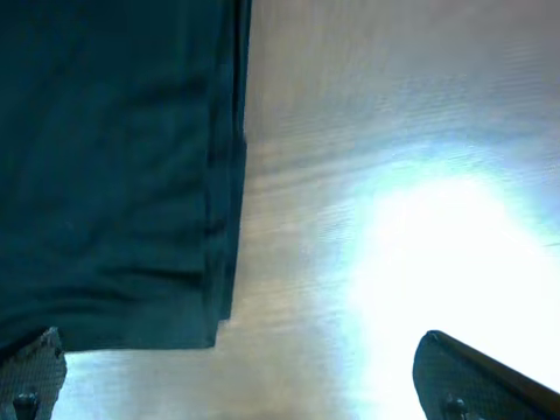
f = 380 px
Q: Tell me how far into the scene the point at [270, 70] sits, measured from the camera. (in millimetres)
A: The depth is 200 millimetres.
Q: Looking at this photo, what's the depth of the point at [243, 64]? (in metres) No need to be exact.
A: The camera is 0.19 metres from the point at [243, 64].
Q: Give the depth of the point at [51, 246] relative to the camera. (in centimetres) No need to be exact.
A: The point at [51, 246] sits about 23 centimetres away.
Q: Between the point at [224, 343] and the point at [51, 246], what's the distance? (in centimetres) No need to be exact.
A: The distance is about 14 centimetres.
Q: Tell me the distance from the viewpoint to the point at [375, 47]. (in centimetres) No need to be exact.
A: About 20 centimetres from the camera.
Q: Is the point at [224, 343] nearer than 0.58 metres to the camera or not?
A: yes
